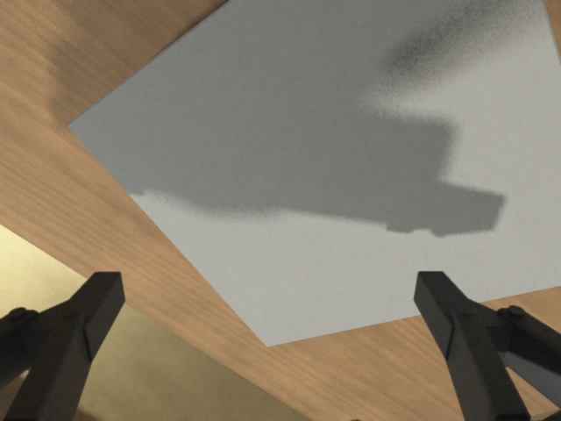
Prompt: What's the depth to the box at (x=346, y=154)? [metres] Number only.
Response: 0.17

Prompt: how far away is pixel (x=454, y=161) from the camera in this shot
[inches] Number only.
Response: 6

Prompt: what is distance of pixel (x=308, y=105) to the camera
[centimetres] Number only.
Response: 16

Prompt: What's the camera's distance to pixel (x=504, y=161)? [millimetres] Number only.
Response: 160

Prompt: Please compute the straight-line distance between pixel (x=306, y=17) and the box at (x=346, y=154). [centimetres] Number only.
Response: 6

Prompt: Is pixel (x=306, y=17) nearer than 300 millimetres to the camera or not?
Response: yes

